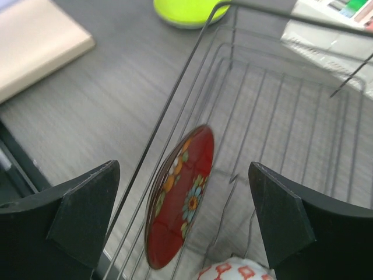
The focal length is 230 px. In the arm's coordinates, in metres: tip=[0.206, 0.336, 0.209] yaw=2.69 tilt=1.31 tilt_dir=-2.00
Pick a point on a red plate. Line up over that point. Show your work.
Red plate: at (180, 198)
Spot straight below the gripper: (193, 207)
Offset right in the image ≈ -0.014 m
Offset up in the image ≈ 0.003 m
Image right, in the arm's axes = (cos(yaw), sin(yaw)) = (cos(2.69), sin(2.69)) = (-0.900, 0.436)
Image up, in the arm's axes = (-sin(yaw), cos(yaw)) = (-0.436, -0.900)
Move = offset right × image right + offset up × image up = -0.014 × (-0.900, 0.436) + 0.003 × (-0.436, -0.900) = (0.011, -0.009) m
Target = tip + move = (0.206, 0.336) + (0.011, -0.009) = (0.217, 0.327) m
Distance to move = √(0.011² + (-0.009)²) = 0.014 m
Lined up before the move (within 0.02 m)? 0.014 < 0.02, so yes
